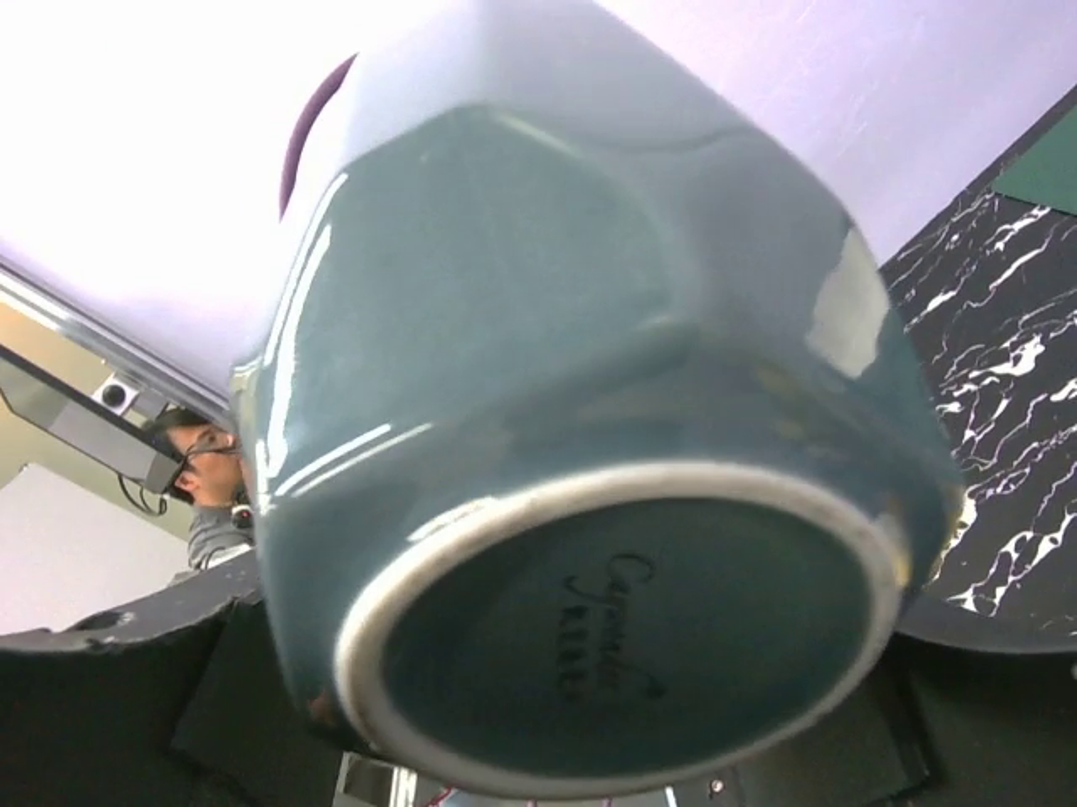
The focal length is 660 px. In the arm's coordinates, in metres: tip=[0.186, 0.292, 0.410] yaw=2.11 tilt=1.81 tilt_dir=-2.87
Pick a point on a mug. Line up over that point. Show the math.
Mug: pixel (608, 483)
Going straight down, the gripper lands: below the image
Gap right in the image ~ 0.052 m
Gap up in the image ~ -0.086 m (measured in the arm's xy plane; from this camera angle, the point appears above the landing spot)
Image right, in the arm's axes = (cos(yaw), sin(yaw)) = (cos(2.11), sin(2.11)) = (-0.513, 0.858)
Image up, in the arm's axes = (-sin(yaw), cos(yaw)) = (-0.858, -0.513)
Move = gap right * image right + gap up * image up = 0.052 * (-0.513, 0.858) + (-0.086) * (-0.858, -0.513) = (0.047, 0.089) m
Target = tip + move = (0.186, 0.292) + (0.047, 0.089) = (0.233, 0.381) m
Length of the move = sqrt(0.047**2 + 0.089**2) = 0.101 m
Lined up to begin with (within 0.02 m)? 0.101 >= 0.02, so no
